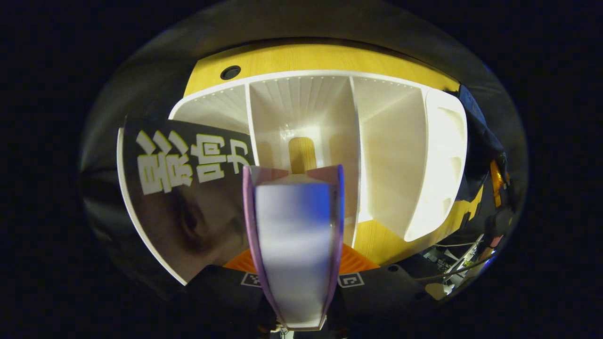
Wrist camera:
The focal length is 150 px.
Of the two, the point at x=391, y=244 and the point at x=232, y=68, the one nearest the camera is the point at x=232, y=68.
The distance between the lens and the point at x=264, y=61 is 23.9 cm.
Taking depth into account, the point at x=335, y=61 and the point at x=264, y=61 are 15.9 cm apart.
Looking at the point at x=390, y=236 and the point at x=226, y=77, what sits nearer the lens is the point at x=226, y=77.
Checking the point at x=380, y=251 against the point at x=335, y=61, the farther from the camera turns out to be the point at x=380, y=251.
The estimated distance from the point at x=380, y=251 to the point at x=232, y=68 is 63.2 cm.
